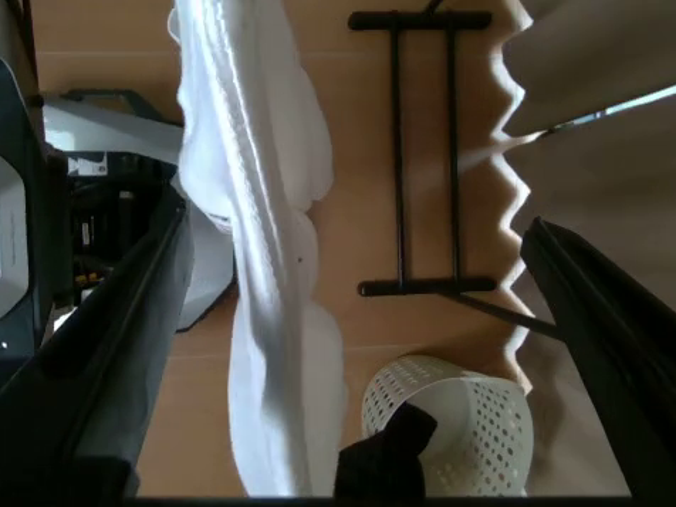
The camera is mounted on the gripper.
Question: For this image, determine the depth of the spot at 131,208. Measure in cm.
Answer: Close to 100.0 cm.

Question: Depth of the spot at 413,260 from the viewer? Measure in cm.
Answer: I'd estimate 134.1 cm.

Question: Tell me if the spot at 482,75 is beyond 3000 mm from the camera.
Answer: No

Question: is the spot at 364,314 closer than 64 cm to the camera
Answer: No

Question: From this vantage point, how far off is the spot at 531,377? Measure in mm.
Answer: Close to 1333 mm.

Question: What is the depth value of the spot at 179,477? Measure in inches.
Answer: Its depth is about 50.7 in.

